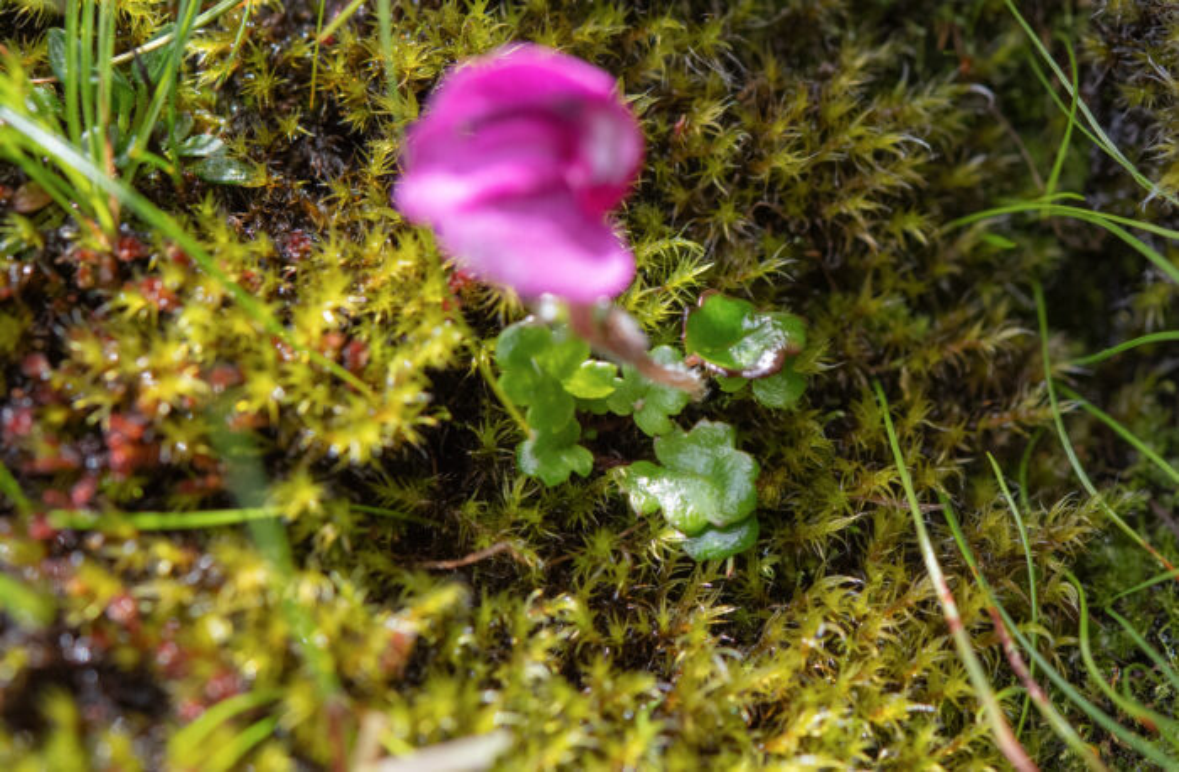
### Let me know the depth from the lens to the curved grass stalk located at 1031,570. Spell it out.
ten centimetres

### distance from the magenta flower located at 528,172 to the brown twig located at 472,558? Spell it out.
three centimetres

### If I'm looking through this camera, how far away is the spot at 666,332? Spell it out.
eleven centimetres

